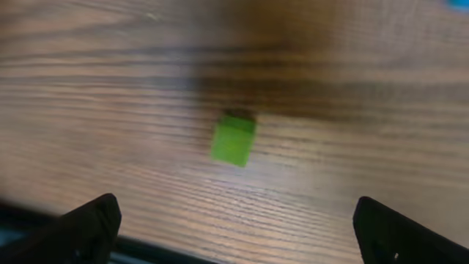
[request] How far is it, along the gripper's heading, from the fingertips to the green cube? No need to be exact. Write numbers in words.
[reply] Sixty-four millimetres
